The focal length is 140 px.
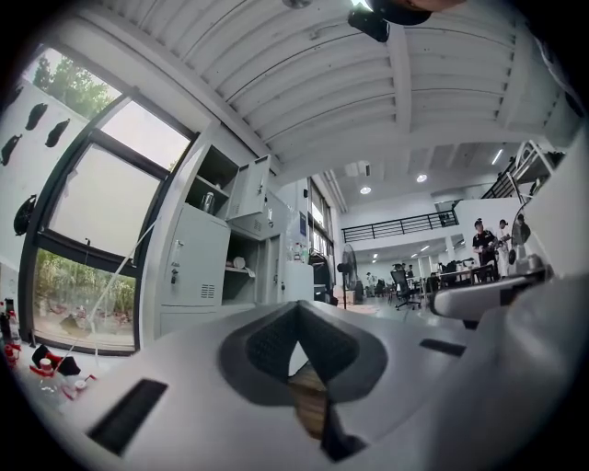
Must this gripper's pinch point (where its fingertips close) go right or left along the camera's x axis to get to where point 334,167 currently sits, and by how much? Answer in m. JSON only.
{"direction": "right", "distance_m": 0.561}

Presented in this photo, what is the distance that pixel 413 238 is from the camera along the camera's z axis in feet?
15.58

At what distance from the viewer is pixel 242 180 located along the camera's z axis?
80.6cm

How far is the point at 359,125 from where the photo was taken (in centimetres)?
142.7

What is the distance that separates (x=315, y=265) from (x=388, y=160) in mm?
4998

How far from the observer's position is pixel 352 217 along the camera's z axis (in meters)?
6.78

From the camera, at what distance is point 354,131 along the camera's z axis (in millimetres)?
1497

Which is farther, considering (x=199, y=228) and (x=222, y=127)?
(x=222, y=127)

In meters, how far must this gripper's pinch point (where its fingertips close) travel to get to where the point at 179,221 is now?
0.65

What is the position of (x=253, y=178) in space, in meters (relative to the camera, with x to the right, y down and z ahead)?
(-0.239, -0.331, 0.758)

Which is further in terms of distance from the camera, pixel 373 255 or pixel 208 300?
pixel 373 255

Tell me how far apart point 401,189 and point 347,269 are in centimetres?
608.0

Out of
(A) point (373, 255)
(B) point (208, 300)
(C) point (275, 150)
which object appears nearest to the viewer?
(B) point (208, 300)

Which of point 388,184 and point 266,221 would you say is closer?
point 266,221

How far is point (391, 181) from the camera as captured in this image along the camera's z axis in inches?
208.29

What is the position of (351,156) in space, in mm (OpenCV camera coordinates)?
(746, -1048, 1625)

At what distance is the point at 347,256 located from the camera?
2137 millimetres

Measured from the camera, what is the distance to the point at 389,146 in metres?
1.43

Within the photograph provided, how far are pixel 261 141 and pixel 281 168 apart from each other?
53.2 cm

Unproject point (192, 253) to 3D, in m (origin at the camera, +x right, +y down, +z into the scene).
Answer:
(-0.453, 0.079, 0.536)

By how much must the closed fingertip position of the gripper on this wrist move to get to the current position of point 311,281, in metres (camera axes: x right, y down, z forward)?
(0.178, 0.451, 1.382)

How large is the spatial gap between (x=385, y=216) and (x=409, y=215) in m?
1.12

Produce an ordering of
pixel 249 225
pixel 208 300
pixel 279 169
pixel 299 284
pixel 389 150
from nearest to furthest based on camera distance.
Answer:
pixel 208 300, pixel 249 225, pixel 299 284, pixel 389 150, pixel 279 169

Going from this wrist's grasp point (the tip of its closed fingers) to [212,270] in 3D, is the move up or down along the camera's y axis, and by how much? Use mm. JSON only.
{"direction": "down", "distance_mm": 117}

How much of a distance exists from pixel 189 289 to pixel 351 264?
212.7 centimetres

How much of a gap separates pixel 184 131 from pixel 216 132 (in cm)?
40.2

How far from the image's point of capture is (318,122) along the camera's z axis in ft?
4.80
